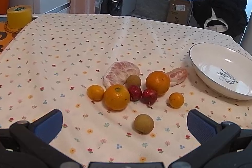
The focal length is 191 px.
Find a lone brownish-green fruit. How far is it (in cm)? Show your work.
Position in the image: (143, 123)
Endpoints: (138, 132), (149, 115)
Size in pixels = √((149 - 138)² + (132 - 115)²) = 20 px
Actual size ≈ 2.7 cm
Depth = focal length · actual size / size in pixels = 191 · 2.7 / 20 = 25.8 cm
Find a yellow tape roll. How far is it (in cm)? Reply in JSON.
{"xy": [19, 16], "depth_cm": 46.9}
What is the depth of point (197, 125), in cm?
11.5
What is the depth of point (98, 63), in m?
0.384
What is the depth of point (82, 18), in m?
0.582
